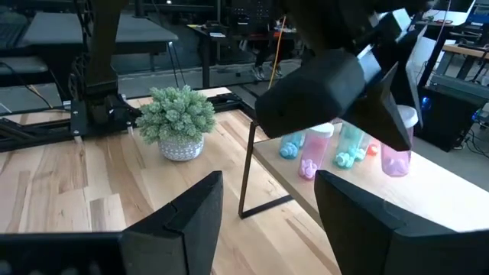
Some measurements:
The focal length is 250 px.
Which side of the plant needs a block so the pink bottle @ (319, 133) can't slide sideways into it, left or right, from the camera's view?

Right

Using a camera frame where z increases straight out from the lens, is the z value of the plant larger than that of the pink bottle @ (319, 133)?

Yes

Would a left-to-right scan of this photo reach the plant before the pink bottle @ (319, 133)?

Yes

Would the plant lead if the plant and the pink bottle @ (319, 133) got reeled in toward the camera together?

No

